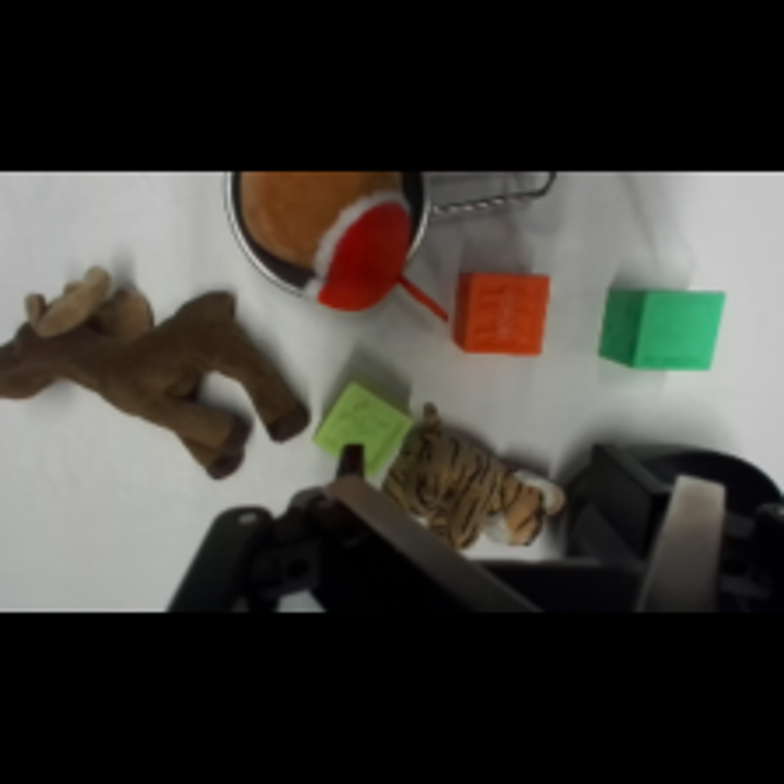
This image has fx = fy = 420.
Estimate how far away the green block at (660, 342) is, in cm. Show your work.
Real size ≈ 5.3 cm
Endpoints: (659, 370), (663, 293)
Apparent size = √((663 − 659)² + (370 − 293)²) = 77 px
Depth = focal length × real size ÷ apparent size = 420 × 5.3 ÷ 77 = 28.9 cm
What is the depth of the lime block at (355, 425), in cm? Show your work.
Real size ≈ 5.7 cm
Endpoints: (331, 411), (397, 451)
Apparent size = √((397 − 331)² + (451 − 411)²) = 77 px
Depth = focal length × real size ÷ apparent size = 420 × 5.7 ÷ 77 = 31.1 cm
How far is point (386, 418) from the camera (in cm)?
31.3
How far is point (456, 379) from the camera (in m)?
0.35
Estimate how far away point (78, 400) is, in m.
0.35
